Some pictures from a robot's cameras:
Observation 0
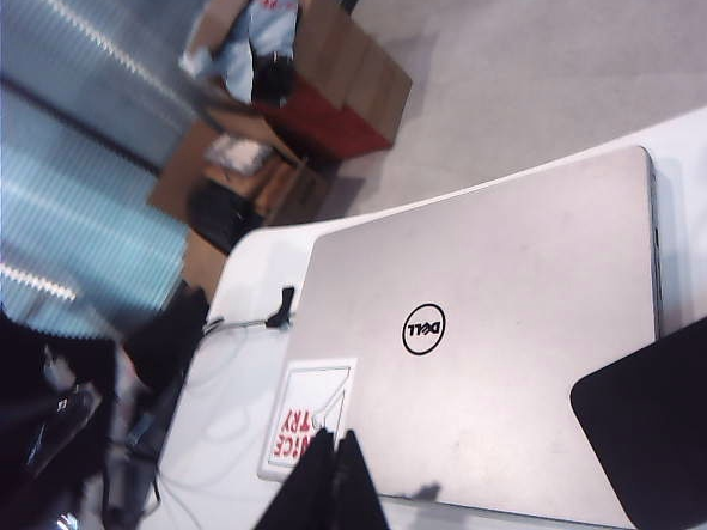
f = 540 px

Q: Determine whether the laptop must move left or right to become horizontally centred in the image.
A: Left
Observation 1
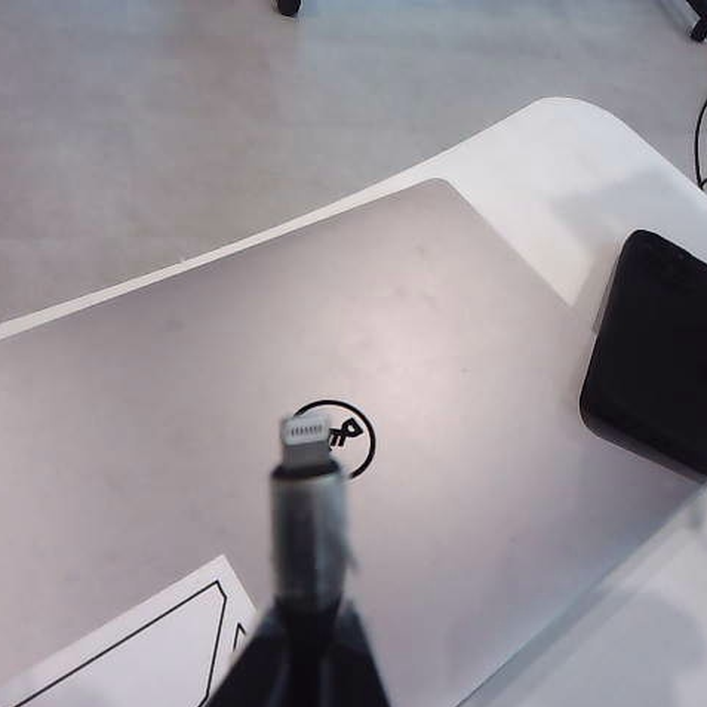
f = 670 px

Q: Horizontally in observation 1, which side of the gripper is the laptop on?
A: Left
